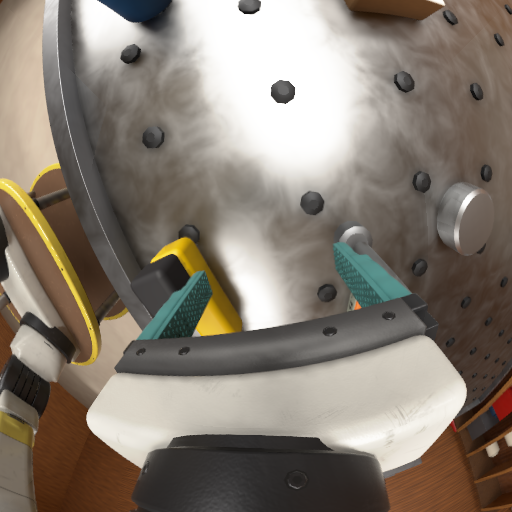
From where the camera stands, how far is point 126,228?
27.0 cm

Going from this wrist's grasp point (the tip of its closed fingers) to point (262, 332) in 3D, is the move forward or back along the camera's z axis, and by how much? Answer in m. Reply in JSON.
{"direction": "back", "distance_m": 0.113}

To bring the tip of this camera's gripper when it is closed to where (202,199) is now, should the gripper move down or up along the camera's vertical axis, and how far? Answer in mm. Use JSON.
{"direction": "up", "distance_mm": 79}

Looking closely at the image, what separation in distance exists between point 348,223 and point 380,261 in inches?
2.47

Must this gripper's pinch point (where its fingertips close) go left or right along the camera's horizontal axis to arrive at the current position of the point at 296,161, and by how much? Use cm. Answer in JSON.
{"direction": "right", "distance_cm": 3.2}

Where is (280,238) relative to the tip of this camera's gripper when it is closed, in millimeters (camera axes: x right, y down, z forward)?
(18, -33, 81)

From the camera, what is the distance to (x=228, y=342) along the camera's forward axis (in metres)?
0.071

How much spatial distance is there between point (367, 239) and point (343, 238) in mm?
24

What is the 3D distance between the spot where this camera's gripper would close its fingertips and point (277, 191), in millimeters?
102

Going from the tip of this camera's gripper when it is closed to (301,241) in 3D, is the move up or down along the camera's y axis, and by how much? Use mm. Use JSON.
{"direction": "up", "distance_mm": 30}

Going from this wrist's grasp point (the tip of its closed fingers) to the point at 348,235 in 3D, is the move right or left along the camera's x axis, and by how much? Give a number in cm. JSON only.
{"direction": "right", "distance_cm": 7.2}

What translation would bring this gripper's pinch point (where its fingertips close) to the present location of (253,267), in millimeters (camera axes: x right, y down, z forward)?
(-15, 3, 101)

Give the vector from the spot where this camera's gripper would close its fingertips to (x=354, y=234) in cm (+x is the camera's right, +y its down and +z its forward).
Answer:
(7.7, -3.2, 0.0)

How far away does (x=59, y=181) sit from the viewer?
43.3 cm

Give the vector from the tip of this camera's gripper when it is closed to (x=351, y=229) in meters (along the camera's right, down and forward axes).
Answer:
(0.074, -0.036, 0.000)

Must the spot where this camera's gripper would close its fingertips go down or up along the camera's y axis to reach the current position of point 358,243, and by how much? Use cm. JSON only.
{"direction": "up", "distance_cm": 2.3}

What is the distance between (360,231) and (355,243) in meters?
0.012

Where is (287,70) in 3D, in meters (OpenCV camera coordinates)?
(0.034, -0.200, 0.176)

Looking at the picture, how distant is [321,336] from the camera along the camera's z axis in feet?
0.205

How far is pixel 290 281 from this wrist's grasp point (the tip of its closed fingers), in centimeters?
11.6
